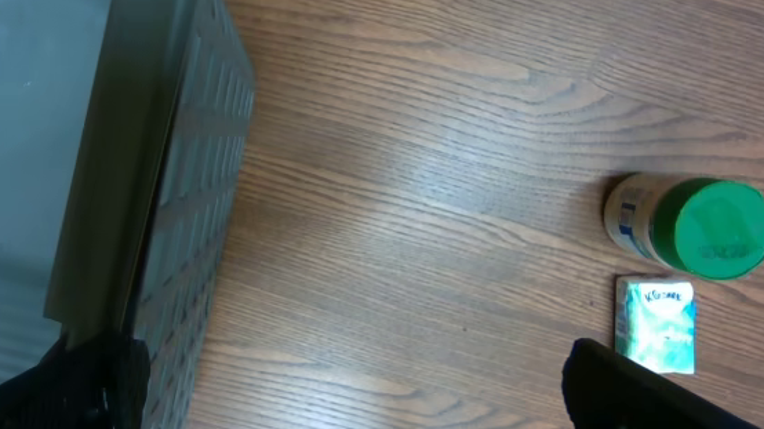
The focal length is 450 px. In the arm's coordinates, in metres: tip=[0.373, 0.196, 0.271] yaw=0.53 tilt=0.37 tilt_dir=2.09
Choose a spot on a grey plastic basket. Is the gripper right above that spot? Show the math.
Grey plastic basket: at (50, 185)
Going straight down, the gripper lands at: (347, 209)
Offset right in the picture ≈ -0.241 m
Offset up in the picture ≈ 0.018 m
Picture right, in the arm's axes = (cos(yaw), sin(yaw)) = (cos(0.53), sin(0.53)) = (0.863, 0.506)
Picture up, in the arm's axes = (-sin(yaw), cos(yaw)) = (-0.506, 0.863)
Move = offset right * picture right + offset up * picture up = -0.241 * (0.863, 0.506) + 0.018 * (-0.506, 0.863) = (-0.217, -0.106) m
New position = tip + move = (0.373, 0.196) + (-0.217, -0.106) = (0.156, 0.090) m
Distance to move = sqrt((-0.217)^2 + (-0.106)^2) = 0.242 m
Lined up (within 0.02 m)? 0.242 >= 0.02, so no
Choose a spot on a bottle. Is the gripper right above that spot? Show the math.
Bottle: at (694, 222)
Going straight down, the gripper lands at: (347, 209)
Offset right in the picture ≈ 0.223 m
Offset up in the picture ≈ 0.004 m
Picture right, in the arm's axes = (cos(yaw), sin(yaw)) = (cos(0.53), sin(0.53)) = (0.863, 0.506)
Picture up, in the arm's axes = (-sin(yaw), cos(yaw)) = (-0.506, 0.863)
Move = offset right * picture right + offset up * picture up = 0.223 * (0.863, 0.506) + 0.004 * (-0.506, 0.863) = (0.190, 0.116) m
New position = tip + move = (0.373, 0.196) + (0.190, 0.116) = (0.563, 0.312) m
Distance to move = sqrt(0.190^2 + 0.116^2) = 0.223 m
Lined up (within 0.02 m)? 0.223 >= 0.02, so no
